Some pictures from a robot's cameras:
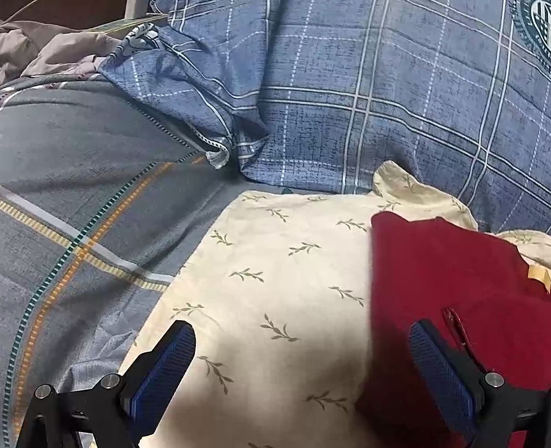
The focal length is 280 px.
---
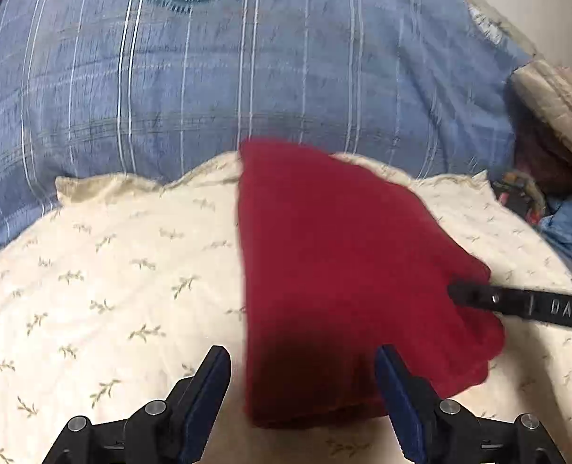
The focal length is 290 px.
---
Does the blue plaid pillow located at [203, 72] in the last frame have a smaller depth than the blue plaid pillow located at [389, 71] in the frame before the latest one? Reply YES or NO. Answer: NO
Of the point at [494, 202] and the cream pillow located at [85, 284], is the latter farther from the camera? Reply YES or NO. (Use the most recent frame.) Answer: NO
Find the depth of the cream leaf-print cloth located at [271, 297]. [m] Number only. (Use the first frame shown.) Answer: 0.18
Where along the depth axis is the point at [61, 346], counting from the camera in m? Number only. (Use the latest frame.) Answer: 0.16
